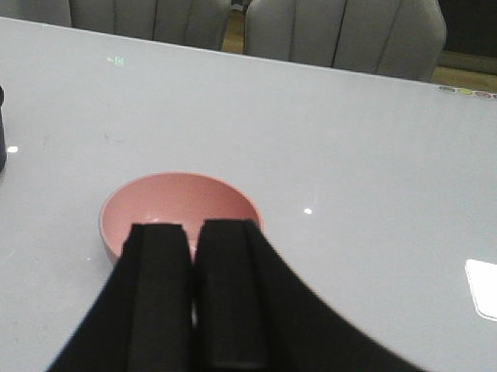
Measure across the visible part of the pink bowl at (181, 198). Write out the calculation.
Actual size ≈ 13.4 cm
Edge pixels: (100, 220), (256, 208)
Size in pixels = √((256 − 100)² + (220 − 208)²) = 156 px
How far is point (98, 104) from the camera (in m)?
0.711
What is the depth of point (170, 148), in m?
0.610
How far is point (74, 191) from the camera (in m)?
0.519
